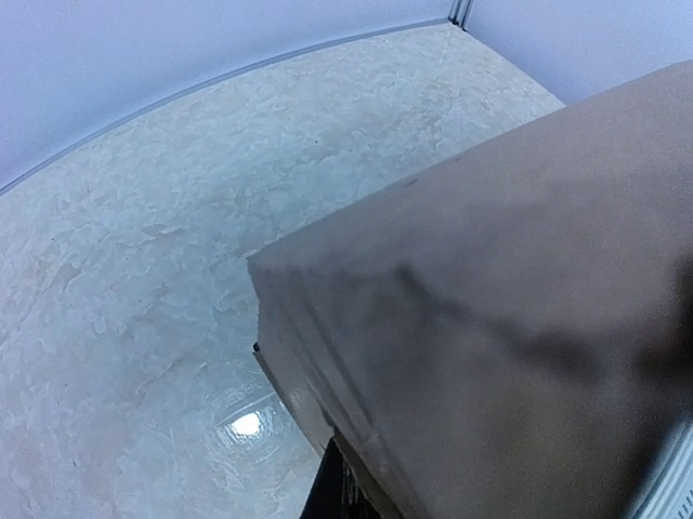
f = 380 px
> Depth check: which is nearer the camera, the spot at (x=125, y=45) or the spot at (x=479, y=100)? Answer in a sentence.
Of the two, the spot at (x=125, y=45) and the spot at (x=479, y=100), the one nearest the camera is the spot at (x=125, y=45).
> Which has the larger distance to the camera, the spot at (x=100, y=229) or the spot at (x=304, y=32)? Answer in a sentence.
Of the spot at (x=100, y=229) and the spot at (x=304, y=32), the one with the larger depth is the spot at (x=304, y=32).
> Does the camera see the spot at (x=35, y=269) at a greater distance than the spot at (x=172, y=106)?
nope
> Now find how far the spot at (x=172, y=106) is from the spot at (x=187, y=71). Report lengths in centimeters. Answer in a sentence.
The distance separating the spot at (x=187, y=71) and the spot at (x=172, y=106) is roughly 6.8 cm.
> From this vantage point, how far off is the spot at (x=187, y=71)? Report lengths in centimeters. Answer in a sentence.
In this image, the depth of the spot at (x=187, y=71) is roughly 48.0 cm.
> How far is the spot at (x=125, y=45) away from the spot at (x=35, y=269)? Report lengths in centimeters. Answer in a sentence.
The distance separating the spot at (x=125, y=45) and the spot at (x=35, y=269) is roughly 30.1 cm.
